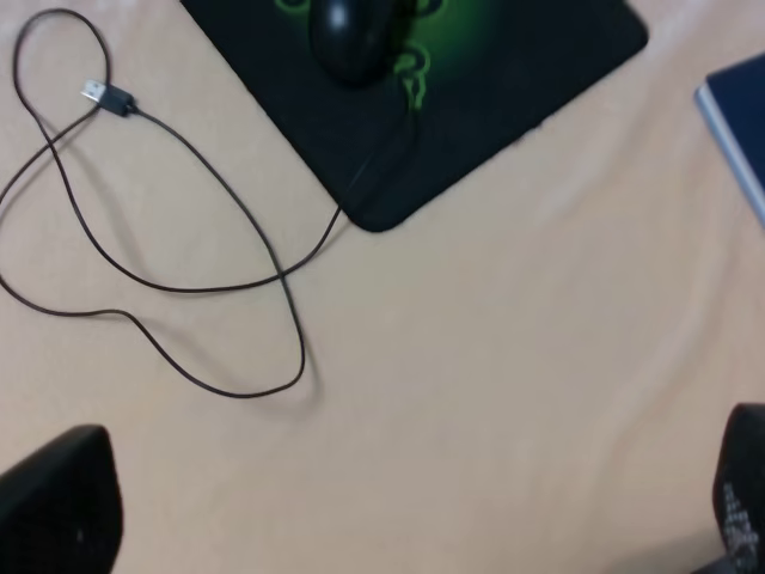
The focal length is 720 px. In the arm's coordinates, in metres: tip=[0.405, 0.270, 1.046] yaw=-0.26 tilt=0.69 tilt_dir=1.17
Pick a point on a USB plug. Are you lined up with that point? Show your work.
USB plug: pixel (115, 101)
Spot straight below the gripper: (333, 487)
Error right in the image ≈ -0.140 m
Error up in the image ≈ 0.238 m
Image right, in the arm's axes = (cos(yaw), sin(yaw)) = (cos(-0.26), sin(-0.26)) = (0.966, -0.257)
Image up, in the arm's axes = (-sin(yaw), cos(yaw)) = (0.257, 0.966)
Move = error right × image right + error up × image up = -0.140 × (0.966, -0.257) + 0.238 × (0.257, 0.966) = (-0.074, 0.266) m
New position = tip + move = (0.405, 0.270) + (-0.074, 0.266) = (0.331, 0.536) m
Distance to move = √((-0.074)² + 0.266²) = 0.276 m
Lined up (within 0.02 m)? 0.276 ≥ 0.02, so no
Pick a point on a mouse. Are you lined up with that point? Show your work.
Mouse: pixel (349, 30)
Spot straight below the gripper: (333, 487)
Error right in the image ≈ 0.006 m
Error up in the image ≈ 0.271 m
Image right, in the arm's axes = (cos(yaw), sin(yaw)) = (cos(-0.26), sin(-0.26)) = (0.966, -0.257)
Image up, in the arm's axes = (-sin(yaw), cos(yaw)) = (0.257, 0.966)
Move = error right × image right + error up × image up = 0.006 × (0.966, -0.257) + 0.271 × (0.257, 0.966) = (0.075, 0.260) m
New position = tip + move = (0.405, 0.270) + (0.075, 0.260) = (0.480, 0.530) m
Distance to move = √(0.075² + 0.260²) = 0.271 m
Lined up (within 0.02 m)? 0.271 ≥ 0.02, so no
